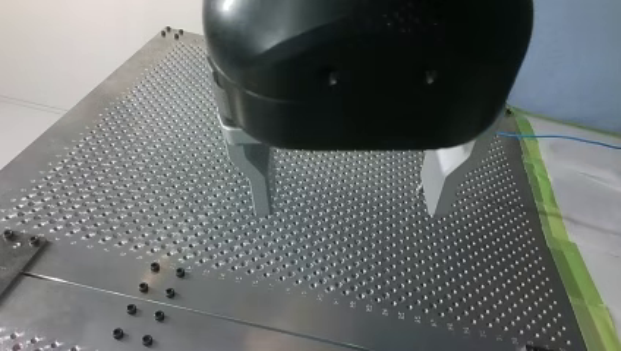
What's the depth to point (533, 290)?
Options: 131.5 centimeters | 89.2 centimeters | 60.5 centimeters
60.5 centimeters
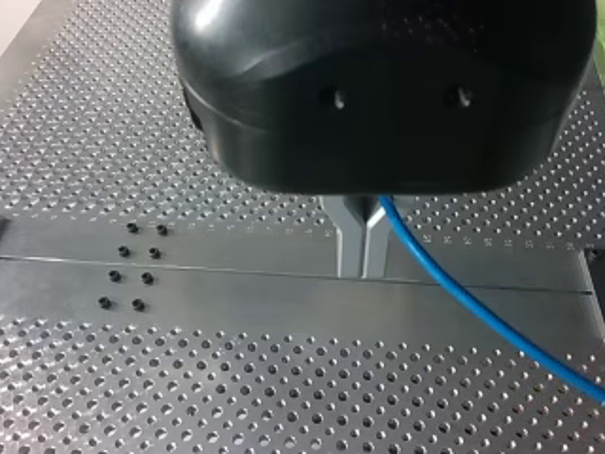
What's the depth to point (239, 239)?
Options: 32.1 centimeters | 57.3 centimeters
57.3 centimeters
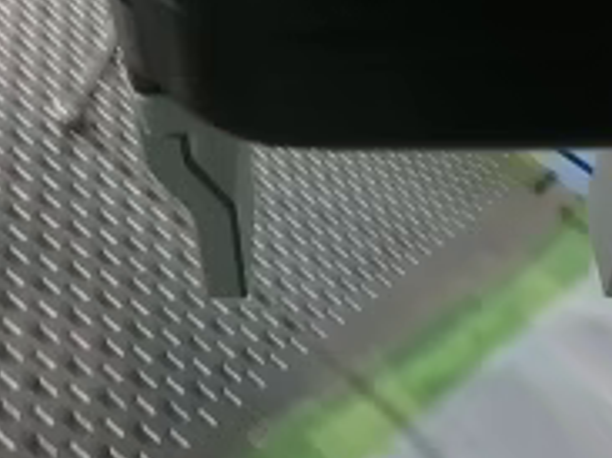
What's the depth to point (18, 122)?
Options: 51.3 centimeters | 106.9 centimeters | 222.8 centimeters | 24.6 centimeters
51.3 centimeters
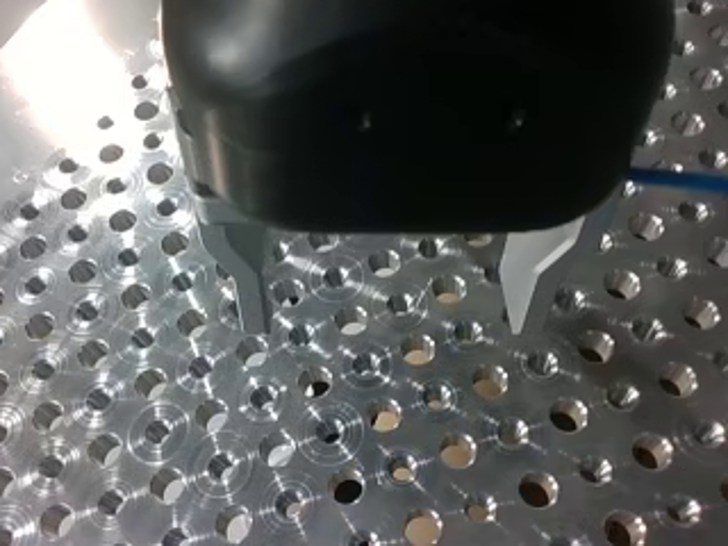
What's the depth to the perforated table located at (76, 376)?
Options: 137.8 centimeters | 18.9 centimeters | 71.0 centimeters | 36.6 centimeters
18.9 centimeters
